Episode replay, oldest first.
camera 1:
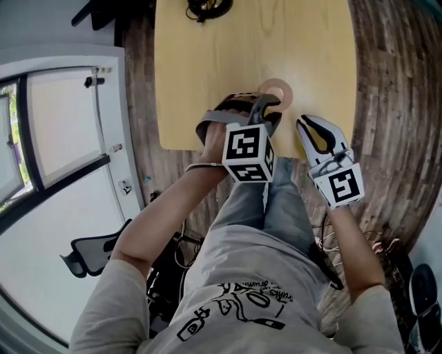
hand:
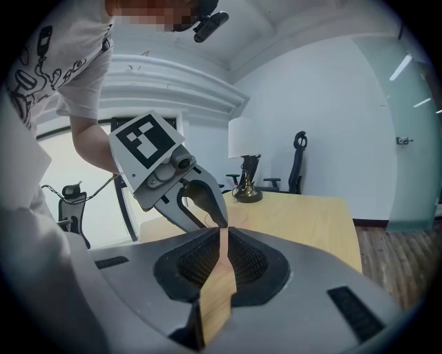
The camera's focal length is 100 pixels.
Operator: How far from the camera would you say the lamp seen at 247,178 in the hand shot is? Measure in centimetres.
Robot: 48.7
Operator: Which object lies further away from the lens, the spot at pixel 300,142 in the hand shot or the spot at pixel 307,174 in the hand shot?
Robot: spot at pixel 307,174 in the hand shot
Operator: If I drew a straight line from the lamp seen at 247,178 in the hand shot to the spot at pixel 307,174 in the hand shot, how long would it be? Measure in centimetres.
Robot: 113.4
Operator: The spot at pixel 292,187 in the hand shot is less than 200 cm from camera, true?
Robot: Yes.
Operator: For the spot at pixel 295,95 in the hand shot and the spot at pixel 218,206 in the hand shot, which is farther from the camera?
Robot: spot at pixel 295,95 in the hand shot
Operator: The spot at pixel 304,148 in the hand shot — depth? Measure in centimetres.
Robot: 83.0
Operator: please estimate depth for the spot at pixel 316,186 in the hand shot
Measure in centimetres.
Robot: 102.4
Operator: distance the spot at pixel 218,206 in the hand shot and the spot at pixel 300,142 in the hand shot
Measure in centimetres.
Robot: 123.3
